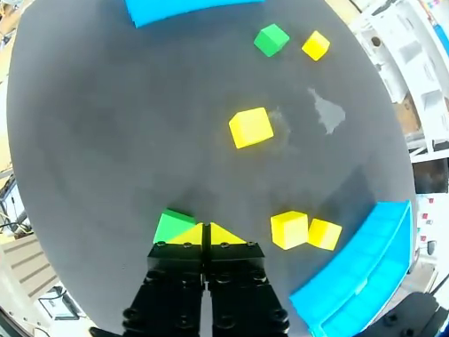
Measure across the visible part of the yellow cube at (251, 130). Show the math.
Real size ≈ 2.9 cm
Endpoints: (246, 111), (255, 142)
Size in pixels = √((255 - 246)² + (142 - 111)²) = 32 px
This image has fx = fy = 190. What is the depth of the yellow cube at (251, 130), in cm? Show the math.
Depth = focal length × real size / size in pixels = 190 × 2.9 / 32 = 17.2 cm
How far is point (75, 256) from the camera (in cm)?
15.4
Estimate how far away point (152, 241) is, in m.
0.170
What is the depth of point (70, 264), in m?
0.151
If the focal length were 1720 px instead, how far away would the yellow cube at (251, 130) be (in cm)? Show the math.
Depth = focal length × real size / size in pixels = 1720 × 2.9 / 32 = 155.9 cm
